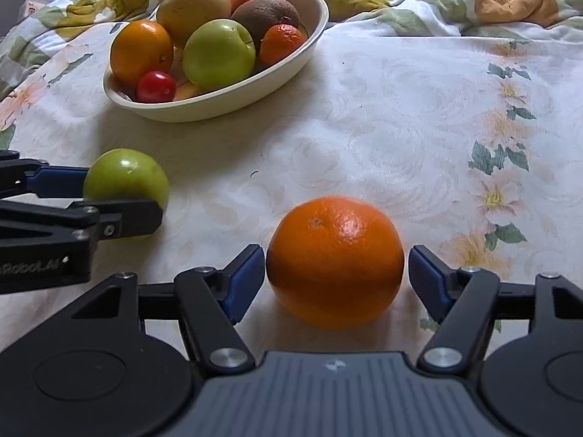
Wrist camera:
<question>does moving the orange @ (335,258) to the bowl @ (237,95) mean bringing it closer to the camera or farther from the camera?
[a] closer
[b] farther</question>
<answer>b</answer>
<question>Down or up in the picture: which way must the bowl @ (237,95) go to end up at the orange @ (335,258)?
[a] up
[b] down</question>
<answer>b</answer>
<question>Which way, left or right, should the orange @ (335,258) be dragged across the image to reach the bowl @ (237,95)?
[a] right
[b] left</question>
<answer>b</answer>
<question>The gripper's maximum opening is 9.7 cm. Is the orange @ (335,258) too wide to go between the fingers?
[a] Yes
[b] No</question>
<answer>b</answer>
